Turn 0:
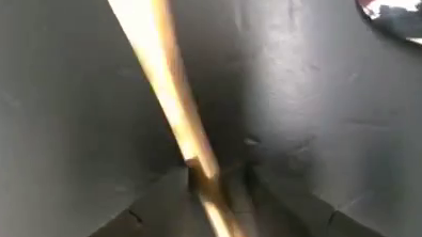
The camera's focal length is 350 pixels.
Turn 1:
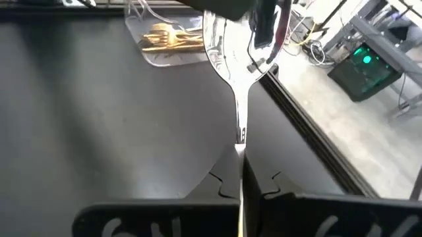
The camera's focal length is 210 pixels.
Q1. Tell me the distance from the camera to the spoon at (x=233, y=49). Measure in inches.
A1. 4.2 in.

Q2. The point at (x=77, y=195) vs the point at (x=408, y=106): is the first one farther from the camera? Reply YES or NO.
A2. NO.

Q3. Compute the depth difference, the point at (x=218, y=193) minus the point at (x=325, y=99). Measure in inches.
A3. -88.6 in.

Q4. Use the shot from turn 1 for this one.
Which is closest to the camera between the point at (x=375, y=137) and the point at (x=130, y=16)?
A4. The point at (x=130, y=16).

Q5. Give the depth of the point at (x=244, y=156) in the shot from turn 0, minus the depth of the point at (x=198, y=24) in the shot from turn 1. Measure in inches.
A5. -16.8 in.

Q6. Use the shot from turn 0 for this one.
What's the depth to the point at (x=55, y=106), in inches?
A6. 4.3 in.

